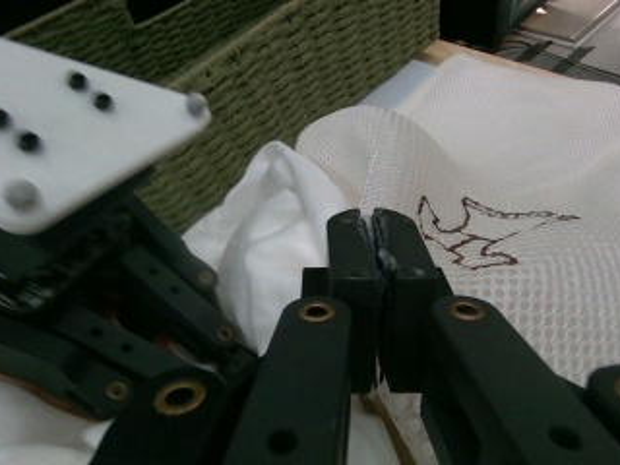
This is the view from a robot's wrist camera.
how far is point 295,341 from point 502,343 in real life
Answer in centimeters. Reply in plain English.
Point 295,341 lies at a distance from point 502,343 of about 3.2 centimeters.
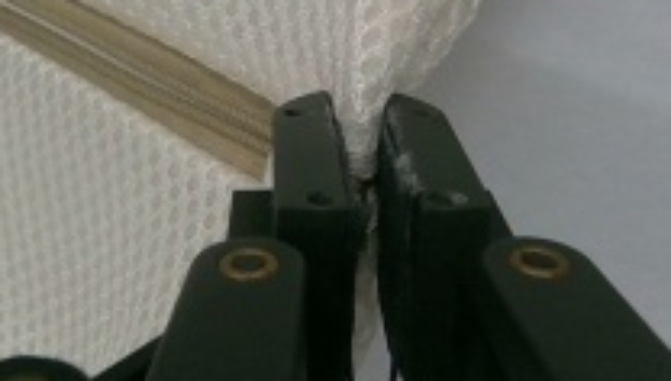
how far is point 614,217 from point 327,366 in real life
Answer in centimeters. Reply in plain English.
Point 614,217 lies at a distance from point 327,366 of about 8.9 centimeters.
